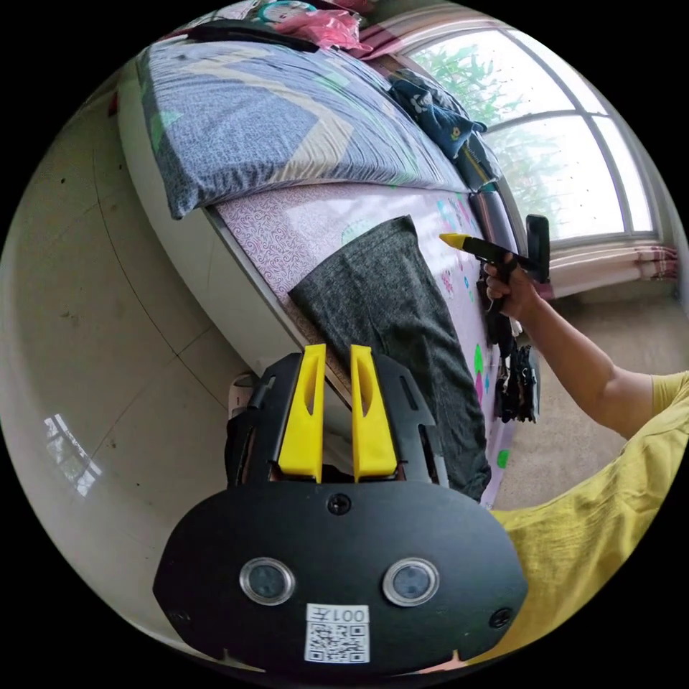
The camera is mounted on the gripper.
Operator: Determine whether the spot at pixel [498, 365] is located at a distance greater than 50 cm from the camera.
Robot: yes
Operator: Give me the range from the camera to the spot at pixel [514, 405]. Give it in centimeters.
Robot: 98.1 cm
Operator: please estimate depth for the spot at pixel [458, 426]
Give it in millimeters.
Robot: 559 mm
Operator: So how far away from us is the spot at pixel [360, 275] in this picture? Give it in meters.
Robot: 0.305 m
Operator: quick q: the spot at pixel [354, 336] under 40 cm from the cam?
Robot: yes
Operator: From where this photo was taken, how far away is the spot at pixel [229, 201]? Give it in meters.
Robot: 0.179 m
